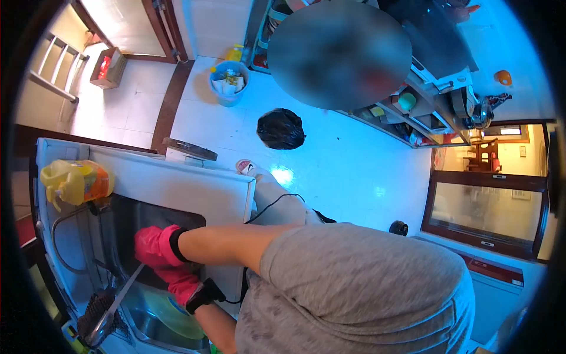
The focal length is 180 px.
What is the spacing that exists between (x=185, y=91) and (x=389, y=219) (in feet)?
7.446

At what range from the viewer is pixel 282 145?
121.0 cm

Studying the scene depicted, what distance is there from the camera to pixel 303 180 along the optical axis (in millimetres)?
1367

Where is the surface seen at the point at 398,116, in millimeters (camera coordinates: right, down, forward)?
(870, -437, 1181)

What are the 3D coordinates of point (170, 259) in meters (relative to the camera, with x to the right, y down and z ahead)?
(-0.227, 0.169, 0.269)

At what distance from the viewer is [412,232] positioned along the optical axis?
75.20 inches

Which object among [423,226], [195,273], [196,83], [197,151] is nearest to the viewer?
[195,273]

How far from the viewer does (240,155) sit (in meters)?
1.207

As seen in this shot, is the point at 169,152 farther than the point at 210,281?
Yes

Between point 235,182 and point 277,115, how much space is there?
0.828 m

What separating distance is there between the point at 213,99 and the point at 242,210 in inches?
37.16

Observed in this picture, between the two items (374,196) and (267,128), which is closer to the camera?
(267,128)

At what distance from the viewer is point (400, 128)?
1500 millimetres

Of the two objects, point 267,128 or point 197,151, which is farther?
point 267,128

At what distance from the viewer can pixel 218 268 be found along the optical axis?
39.4 cm

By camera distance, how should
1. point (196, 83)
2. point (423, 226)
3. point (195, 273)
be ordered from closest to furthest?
point (195, 273)
point (196, 83)
point (423, 226)

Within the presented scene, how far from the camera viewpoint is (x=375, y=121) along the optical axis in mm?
1497

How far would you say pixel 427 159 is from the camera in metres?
1.845

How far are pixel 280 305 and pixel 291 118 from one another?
3.552 ft

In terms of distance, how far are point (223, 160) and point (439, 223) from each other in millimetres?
2746

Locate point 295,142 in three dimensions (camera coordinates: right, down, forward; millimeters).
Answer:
(53, -194, 1182)

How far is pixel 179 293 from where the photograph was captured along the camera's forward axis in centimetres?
28.4

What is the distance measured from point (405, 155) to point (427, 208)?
3.159ft
